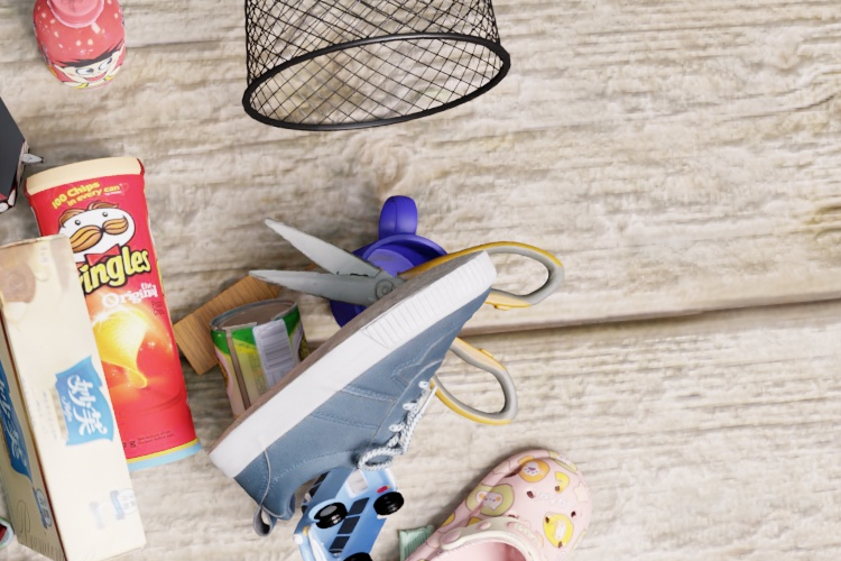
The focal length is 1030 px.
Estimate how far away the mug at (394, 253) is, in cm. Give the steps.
Opposite edges: (335, 319), (440, 245)
True size across the line of sight ≈ 9.6 cm
Apparent size = sqrt((440 - 335)^2 + (319 - 245)^2) = 128 px
Distance = focal length * true size / apparent size = 1030 * 9.6 / 128 = 77.2 cm
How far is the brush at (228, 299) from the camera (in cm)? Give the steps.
Opposite edges: (182, 356), (279, 287)
True size across the line of sight ≈ 9.1 cm
Apparent size = sqrt((279 - 182)^2 + (356 - 287)^2) = 119 px
Distance = focal length * true size / apparent size = 1030 * 9.1 / 119 = 78.8 cm
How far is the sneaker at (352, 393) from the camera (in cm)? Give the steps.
Opposite edges: (239, 485), (495, 266)
True size across the line of sight ≈ 22.1 cm
Apparent size = sqrt((495 - 239)^2 + (485 - 266)^2) = 337 px
Distance = focal length * true size / apparent size = 1030 * 22.1 / 337 = 67.5 cm
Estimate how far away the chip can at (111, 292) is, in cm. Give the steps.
Opposite edges: (79, 161), (143, 468)
True size across the line of sight ≈ 22.6 cm
Apparent size = sqrt((143 - 79)^2 + (468 - 161)^2) = 314 px
Distance = focal length * true size / apparent size = 1030 * 22.6 / 314 = 74.1 cm
